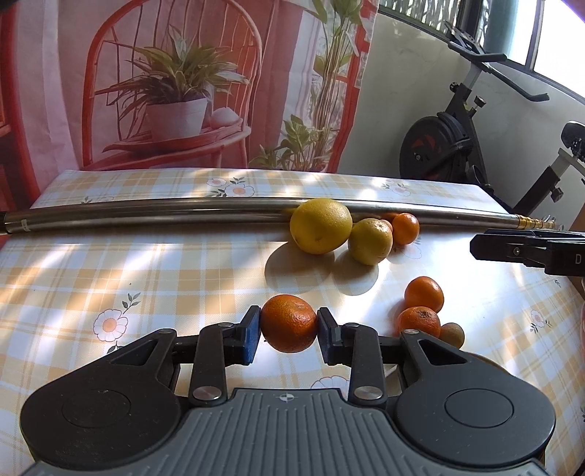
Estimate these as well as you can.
How far do you reckon the checked tablecloth at (x=146, y=278) is from the small orange at (x=405, y=228) (mm)?
271 millimeters.
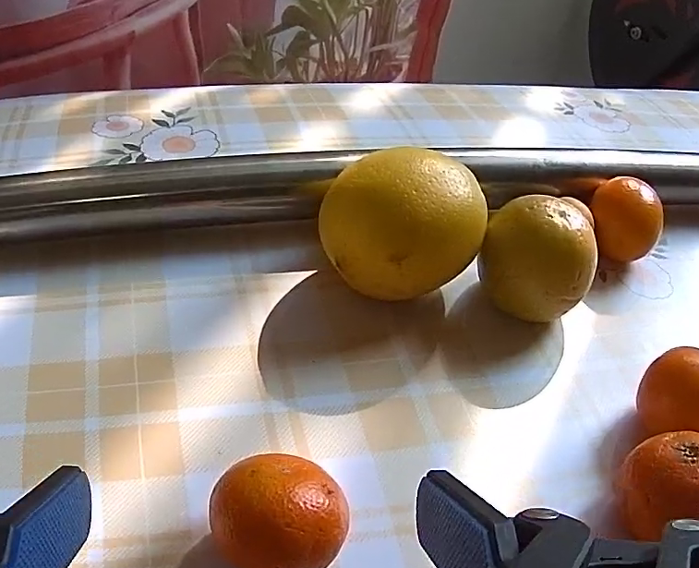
How far do you reckon the surface at (x=647, y=302) is from the surface at (x=620, y=78) (mm)?
1154 millimeters.
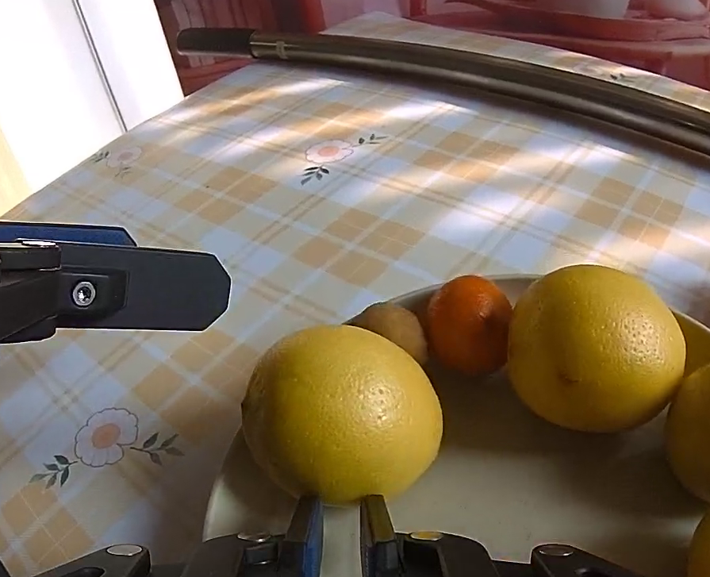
How far do you reckon the glossy tangerine at (x=468, y=325) is from the long curved metal pole at (x=526, y=73) (mm)?
254 millimeters.
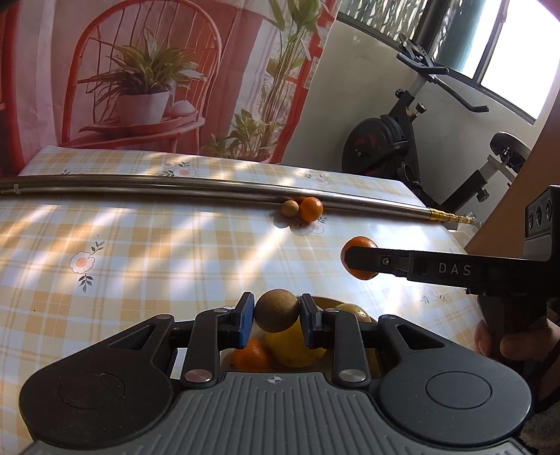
How far do you reckon the metal pole at (x=175, y=186) is from the exercise bike at (x=402, y=147) (mm)?
1086 millimeters.
